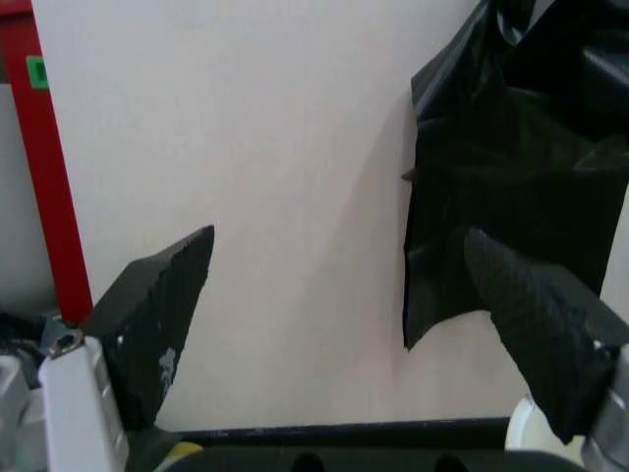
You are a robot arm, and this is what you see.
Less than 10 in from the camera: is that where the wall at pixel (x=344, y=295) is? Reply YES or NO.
NO
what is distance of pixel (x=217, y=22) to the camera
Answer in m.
0.406
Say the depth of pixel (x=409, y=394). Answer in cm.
56.9
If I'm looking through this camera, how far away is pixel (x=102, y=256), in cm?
48.1
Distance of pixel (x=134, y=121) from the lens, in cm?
43.2
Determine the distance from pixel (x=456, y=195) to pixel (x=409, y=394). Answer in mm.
300
